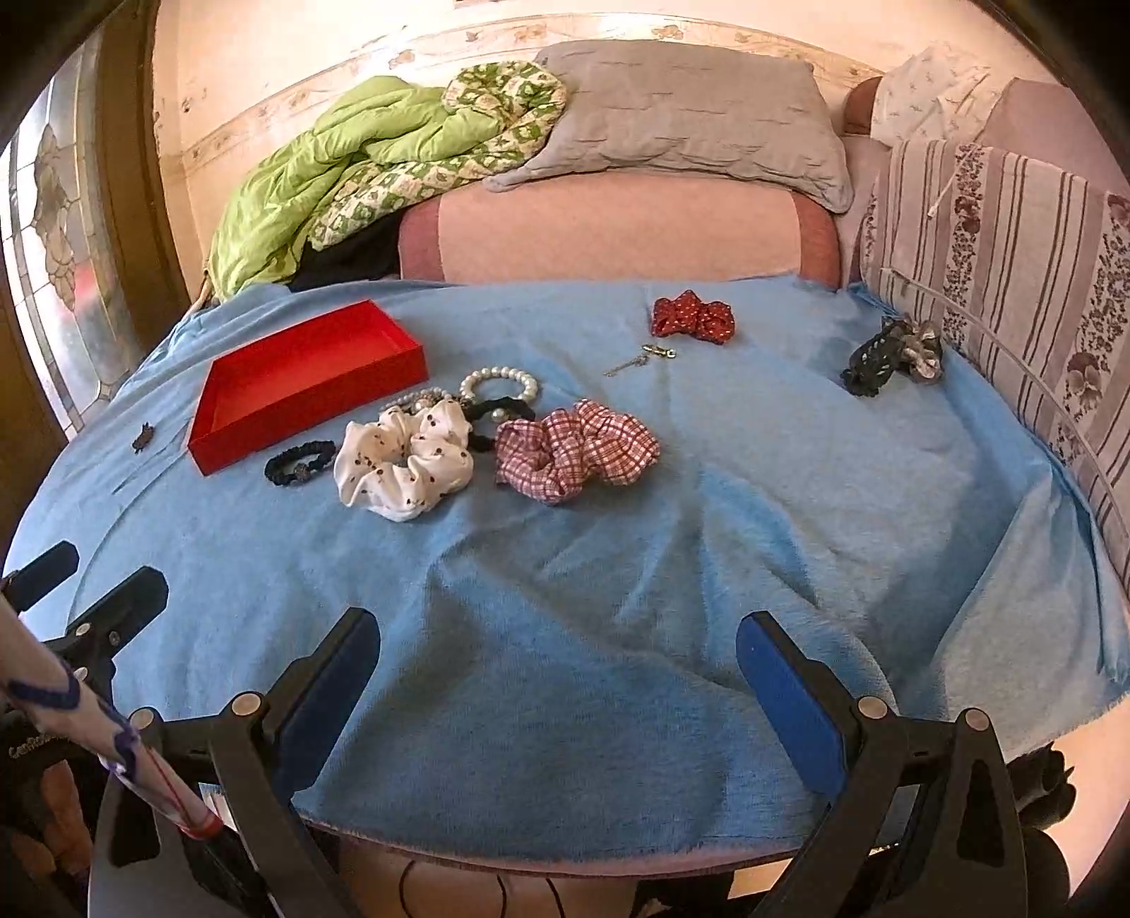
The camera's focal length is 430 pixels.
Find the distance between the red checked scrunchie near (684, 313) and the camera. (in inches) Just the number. 15.7
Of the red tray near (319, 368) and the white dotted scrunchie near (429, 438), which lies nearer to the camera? white dotted scrunchie
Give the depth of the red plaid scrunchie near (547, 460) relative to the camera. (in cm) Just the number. 24.4
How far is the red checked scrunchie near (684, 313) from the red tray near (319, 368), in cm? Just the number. 40.0
